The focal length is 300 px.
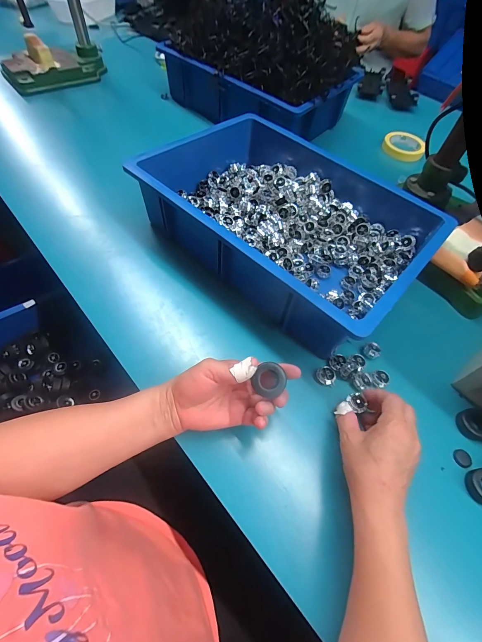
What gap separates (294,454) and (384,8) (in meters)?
1.882

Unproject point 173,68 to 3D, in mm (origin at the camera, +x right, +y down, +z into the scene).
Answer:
(-190, -716, 844)

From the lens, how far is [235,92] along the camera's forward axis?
29.85 inches

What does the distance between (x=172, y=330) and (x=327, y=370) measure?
0.752 feet

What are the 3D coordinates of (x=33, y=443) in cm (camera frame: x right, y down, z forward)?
(-20.3, 12.0, 29.2)

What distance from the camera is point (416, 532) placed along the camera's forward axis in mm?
353

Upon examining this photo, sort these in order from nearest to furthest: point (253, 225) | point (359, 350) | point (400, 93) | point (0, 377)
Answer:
point (359, 350) < point (253, 225) < point (0, 377) < point (400, 93)

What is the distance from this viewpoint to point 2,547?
19.0 centimetres

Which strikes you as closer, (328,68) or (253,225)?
(253,225)

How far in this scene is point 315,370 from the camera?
0.423m

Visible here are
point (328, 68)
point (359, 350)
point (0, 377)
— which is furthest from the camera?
point (328, 68)

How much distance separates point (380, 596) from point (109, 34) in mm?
2034

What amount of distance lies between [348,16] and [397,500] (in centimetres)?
191.7

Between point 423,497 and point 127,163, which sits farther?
point 127,163

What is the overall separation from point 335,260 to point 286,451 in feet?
1.106

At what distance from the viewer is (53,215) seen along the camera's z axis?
4.327 ft

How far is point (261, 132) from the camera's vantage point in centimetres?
63.3

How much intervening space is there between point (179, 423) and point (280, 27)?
90.0cm

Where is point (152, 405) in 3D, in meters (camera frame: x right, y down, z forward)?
(-0.097, 0.093, 0.327)

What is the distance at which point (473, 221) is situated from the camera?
56.4 cm

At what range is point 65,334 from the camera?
68.3 centimetres

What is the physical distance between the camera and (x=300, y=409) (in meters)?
0.390

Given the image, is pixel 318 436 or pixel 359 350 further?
pixel 359 350
